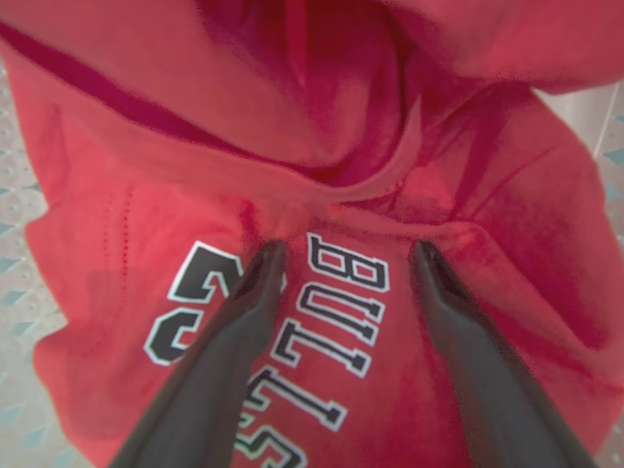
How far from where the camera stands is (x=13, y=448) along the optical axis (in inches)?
4.83

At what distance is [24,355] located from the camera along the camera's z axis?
0.460 ft

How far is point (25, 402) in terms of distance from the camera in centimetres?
13.3

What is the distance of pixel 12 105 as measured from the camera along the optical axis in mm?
125

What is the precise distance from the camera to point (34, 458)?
12.3 centimetres

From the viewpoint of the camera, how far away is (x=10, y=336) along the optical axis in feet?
0.449

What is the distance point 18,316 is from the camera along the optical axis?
14.1 cm

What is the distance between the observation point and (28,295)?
14.4 centimetres

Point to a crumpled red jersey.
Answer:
(442,405)
